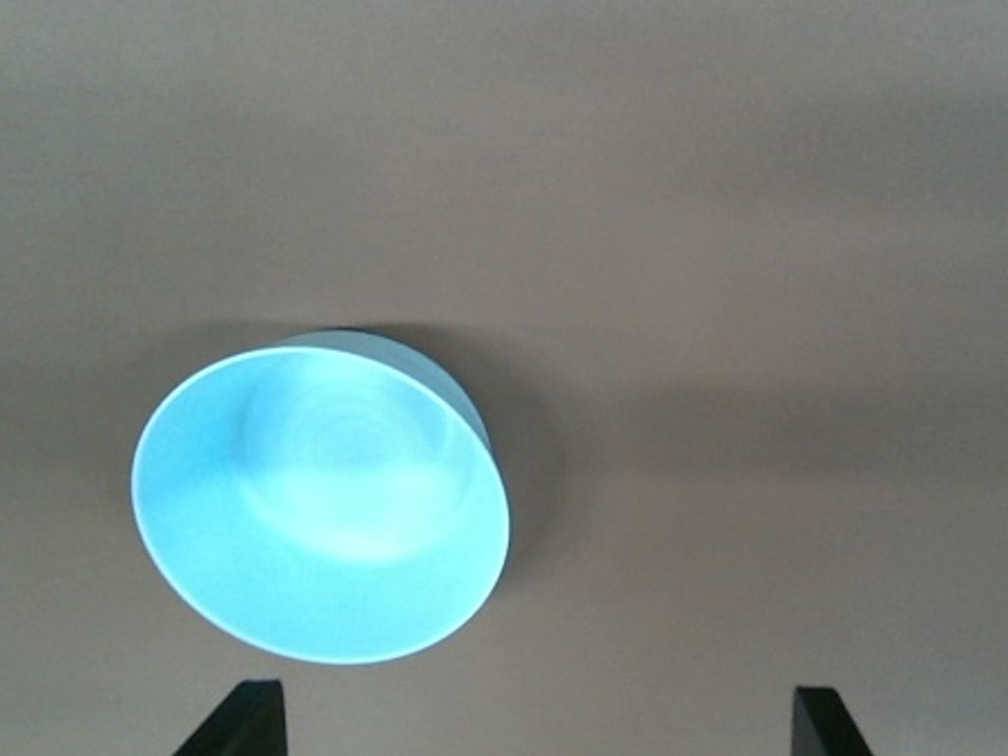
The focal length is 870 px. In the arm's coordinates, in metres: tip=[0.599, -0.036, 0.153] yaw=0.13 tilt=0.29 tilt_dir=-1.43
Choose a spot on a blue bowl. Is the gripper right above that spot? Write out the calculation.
Blue bowl: at (322, 509)
Where the gripper would land: (565, 389)
Gap right in the image: about -0.093 m
Gap up in the image: about -0.046 m
Image right, in the arm's axes = (cos(yaw), sin(yaw)) = (cos(0.13), sin(0.13)) = (0.992, 0.130)
Image up, in the arm's axes = (-sin(yaw), cos(yaw)) = (-0.130, 0.992)
Move = gap right * image right + gap up * image up = -0.093 * (0.992, 0.130) + (-0.046) * (-0.130, 0.992) = (-0.086, -0.058) m
Target = tip + move = (0.599, -0.036) + (-0.086, -0.058) = (0.513, -0.094) m
Length of the move = sqrt((-0.086)^2 + (-0.058)^2) = 0.104 m
Lined up (within 0.02 m)? 0.104 >= 0.02, so no
